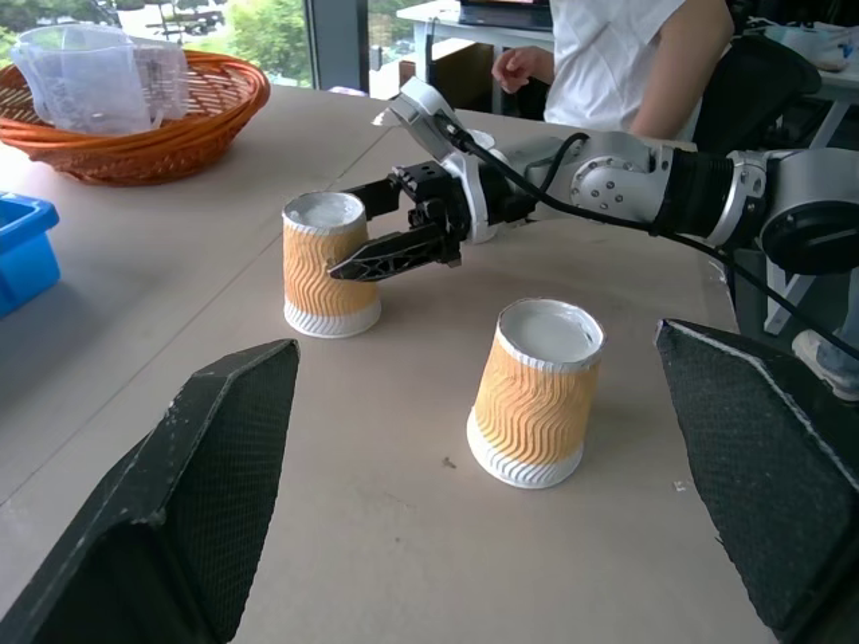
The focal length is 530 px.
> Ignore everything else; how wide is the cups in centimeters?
5.8 cm
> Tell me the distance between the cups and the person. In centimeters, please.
81.6 cm
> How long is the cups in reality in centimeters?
10.2 cm
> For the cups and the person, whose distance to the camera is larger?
the person
